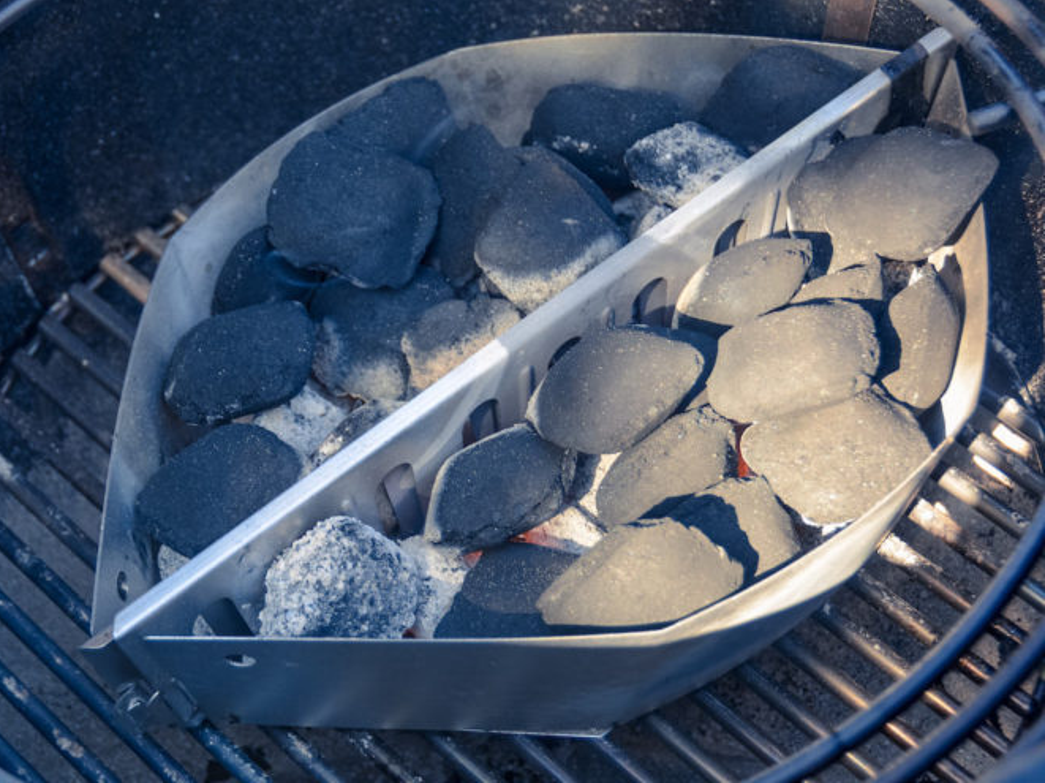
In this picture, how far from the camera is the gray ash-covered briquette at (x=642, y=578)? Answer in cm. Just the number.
47.3
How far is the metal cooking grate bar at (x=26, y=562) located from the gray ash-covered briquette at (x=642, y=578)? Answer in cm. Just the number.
21.3
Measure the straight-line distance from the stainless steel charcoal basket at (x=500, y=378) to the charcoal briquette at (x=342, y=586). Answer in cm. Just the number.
8.4
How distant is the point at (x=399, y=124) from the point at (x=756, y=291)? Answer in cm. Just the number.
14.6
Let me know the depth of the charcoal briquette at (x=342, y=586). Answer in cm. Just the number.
48.9
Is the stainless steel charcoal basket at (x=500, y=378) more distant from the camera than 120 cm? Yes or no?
No.
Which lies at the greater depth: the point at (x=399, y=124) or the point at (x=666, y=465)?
point at (x=399, y=124)
